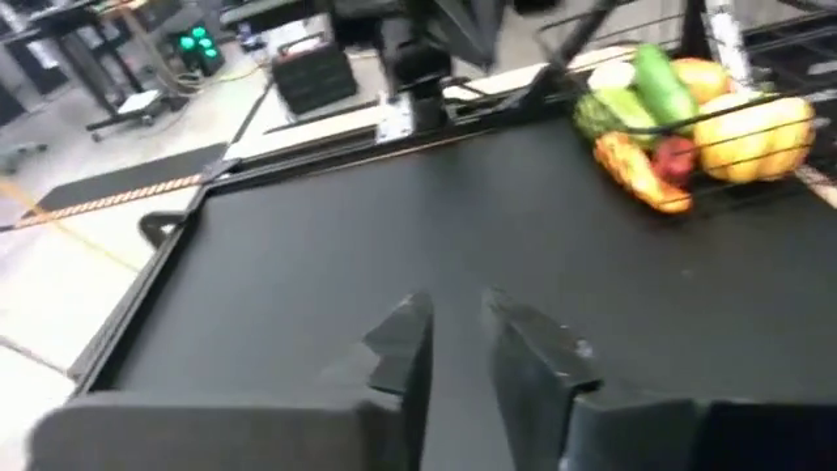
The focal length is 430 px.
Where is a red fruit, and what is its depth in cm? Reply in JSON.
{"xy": [675, 152], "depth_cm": 41.0}
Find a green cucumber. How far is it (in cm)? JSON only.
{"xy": [670, 102], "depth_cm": 43.8}
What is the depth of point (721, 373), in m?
0.29
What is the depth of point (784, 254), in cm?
34.5
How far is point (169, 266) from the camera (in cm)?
54.1
